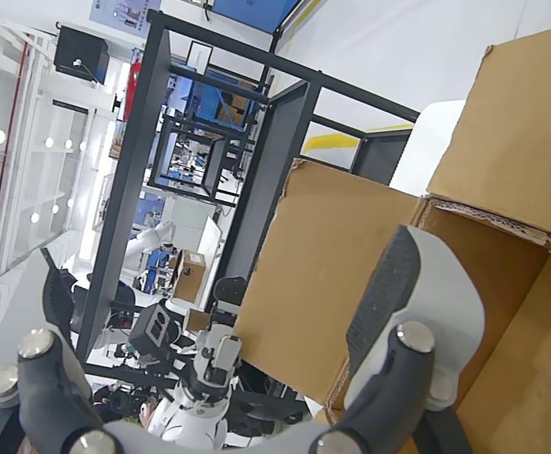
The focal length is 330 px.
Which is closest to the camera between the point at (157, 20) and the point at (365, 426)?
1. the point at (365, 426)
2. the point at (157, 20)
1

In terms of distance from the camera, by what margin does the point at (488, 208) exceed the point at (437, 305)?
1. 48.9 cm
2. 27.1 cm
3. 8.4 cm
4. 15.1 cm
4

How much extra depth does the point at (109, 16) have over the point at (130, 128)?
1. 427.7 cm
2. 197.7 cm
2

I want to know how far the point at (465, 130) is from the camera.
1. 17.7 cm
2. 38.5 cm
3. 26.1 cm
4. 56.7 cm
3

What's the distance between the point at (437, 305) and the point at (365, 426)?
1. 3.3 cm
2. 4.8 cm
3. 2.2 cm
1

